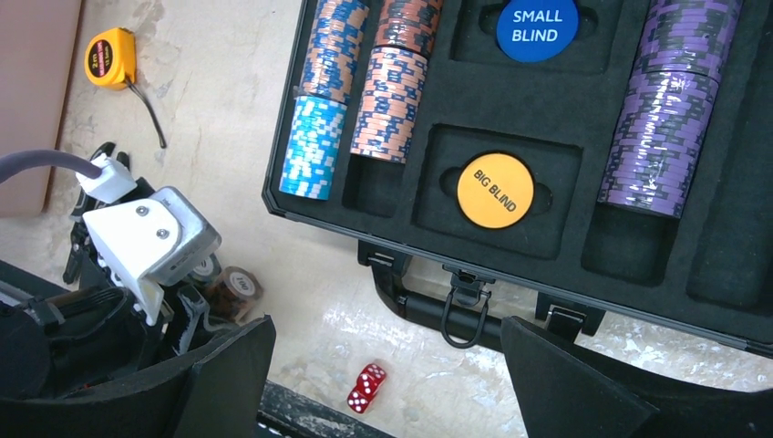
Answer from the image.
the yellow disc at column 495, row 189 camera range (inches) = 10
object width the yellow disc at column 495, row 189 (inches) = 2
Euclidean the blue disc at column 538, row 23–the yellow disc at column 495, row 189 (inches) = 4
